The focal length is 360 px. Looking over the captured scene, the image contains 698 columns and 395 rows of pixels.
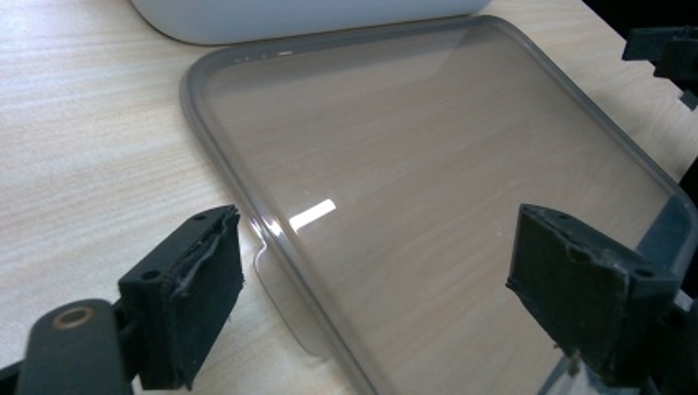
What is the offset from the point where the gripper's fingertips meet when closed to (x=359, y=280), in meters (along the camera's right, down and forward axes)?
(-0.005, 0.026, 0.033)

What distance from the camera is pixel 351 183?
0.559 feet

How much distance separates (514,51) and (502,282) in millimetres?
240

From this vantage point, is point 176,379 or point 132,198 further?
point 132,198

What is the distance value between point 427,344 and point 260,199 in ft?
0.294

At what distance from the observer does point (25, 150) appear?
0.402 feet

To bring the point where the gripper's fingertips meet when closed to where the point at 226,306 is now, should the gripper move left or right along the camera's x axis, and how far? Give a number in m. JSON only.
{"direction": "left", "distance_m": 0.039}

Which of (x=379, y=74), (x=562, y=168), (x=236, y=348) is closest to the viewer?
(x=236, y=348)

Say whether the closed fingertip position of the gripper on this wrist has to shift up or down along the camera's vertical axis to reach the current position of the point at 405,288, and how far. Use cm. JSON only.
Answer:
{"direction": "down", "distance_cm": 3.1}

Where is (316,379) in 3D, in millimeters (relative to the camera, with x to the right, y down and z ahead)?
(-11, 62, 122)

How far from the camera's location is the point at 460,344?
149 mm

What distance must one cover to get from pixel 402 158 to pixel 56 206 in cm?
14.9

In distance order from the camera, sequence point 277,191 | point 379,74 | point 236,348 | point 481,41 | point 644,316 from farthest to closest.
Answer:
point 481,41
point 379,74
point 277,191
point 236,348
point 644,316

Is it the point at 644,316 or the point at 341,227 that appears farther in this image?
the point at 341,227

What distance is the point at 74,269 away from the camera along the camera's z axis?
111mm

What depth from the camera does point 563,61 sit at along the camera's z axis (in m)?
0.357

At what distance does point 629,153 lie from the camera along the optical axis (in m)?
0.306

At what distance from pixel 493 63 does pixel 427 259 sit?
0.206 metres

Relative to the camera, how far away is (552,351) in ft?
0.544

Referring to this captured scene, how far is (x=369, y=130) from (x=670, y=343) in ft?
0.504

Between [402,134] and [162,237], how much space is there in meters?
0.133

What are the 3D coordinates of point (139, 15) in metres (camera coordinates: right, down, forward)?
(-0.102, -0.089, 0.173)

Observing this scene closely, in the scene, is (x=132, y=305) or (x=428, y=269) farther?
(x=428, y=269)

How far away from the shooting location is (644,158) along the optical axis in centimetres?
30.7

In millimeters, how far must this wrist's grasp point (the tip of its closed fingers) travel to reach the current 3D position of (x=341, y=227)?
45

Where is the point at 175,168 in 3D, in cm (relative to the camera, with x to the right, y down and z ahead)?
(-6.9, -1.2, 14.0)

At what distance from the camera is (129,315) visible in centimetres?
6.2
